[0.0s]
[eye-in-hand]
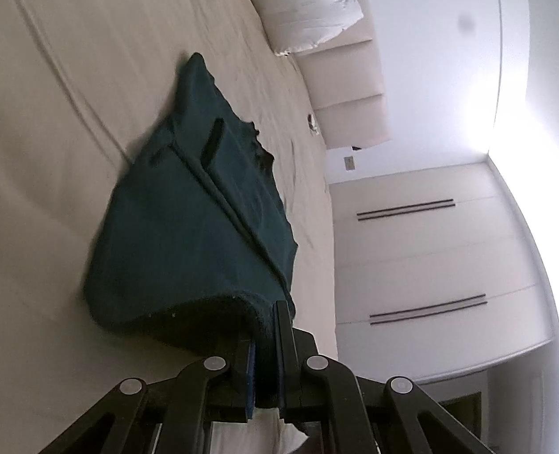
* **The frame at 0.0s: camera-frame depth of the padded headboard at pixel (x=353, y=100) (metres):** 1.9
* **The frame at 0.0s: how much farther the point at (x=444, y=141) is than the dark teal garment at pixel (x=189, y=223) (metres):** 2.1
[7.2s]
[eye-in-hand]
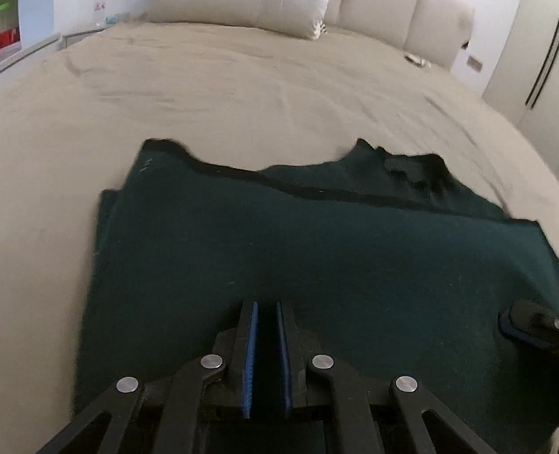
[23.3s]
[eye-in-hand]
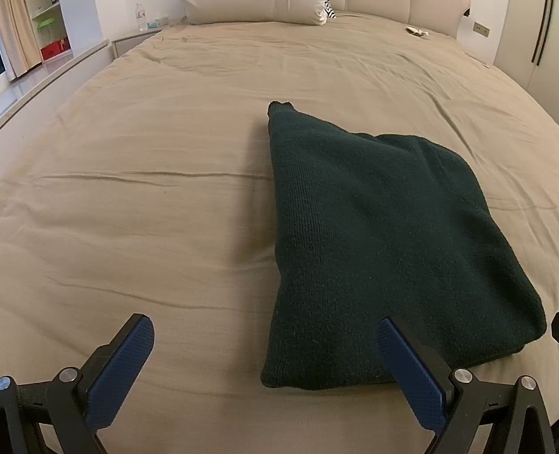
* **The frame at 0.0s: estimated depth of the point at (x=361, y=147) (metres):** 2.4
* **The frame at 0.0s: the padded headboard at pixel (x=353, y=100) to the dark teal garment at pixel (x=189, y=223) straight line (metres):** 2.0
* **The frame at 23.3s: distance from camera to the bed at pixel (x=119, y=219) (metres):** 0.2
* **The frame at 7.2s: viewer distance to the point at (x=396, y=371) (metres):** 0.1
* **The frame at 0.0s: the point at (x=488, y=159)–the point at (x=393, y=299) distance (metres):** 2.1
